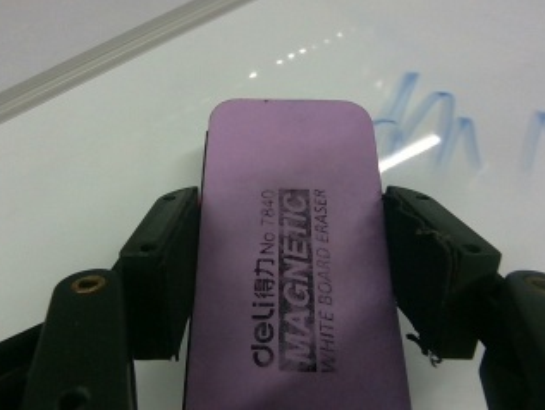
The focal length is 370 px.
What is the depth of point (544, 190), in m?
0.128
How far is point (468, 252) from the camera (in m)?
0.067
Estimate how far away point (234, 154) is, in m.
0.097
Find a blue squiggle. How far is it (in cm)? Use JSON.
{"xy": [544, 124], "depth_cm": 13.8}
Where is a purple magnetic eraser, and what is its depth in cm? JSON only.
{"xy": [294, 335], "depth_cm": 7.8}
